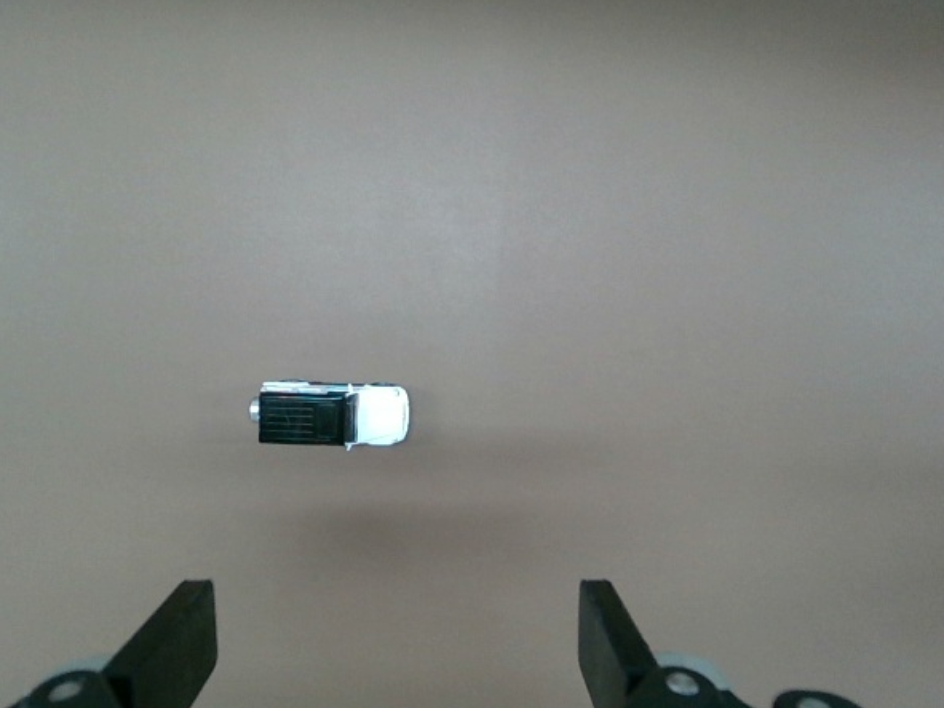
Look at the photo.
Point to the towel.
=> Not in frame
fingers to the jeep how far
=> 13.8 inches
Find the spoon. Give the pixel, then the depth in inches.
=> Spoon not visible
